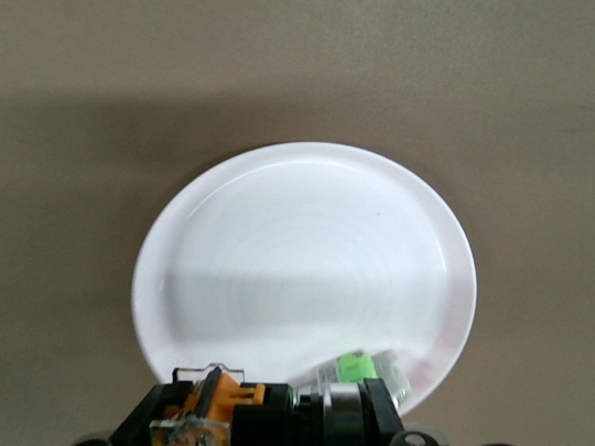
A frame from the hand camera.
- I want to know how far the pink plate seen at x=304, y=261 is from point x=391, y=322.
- About 6.5 cm.
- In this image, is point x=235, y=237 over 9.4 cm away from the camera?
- Yep.
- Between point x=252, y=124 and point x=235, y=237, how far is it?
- About 5.9 cm.
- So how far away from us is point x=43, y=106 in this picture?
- About 20.7 cm.
